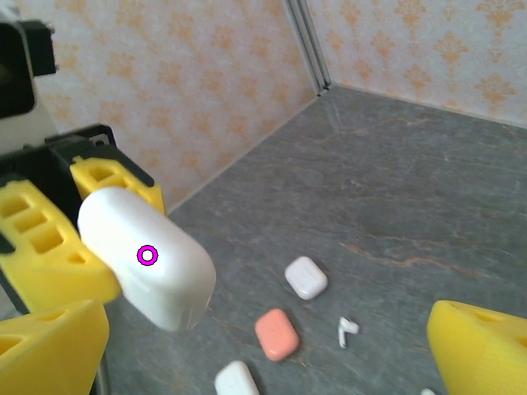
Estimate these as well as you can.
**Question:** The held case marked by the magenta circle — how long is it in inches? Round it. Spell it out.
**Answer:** two inches

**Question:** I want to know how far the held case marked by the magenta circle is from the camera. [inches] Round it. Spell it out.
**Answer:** four inches

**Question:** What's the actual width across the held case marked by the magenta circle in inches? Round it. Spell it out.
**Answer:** one inch

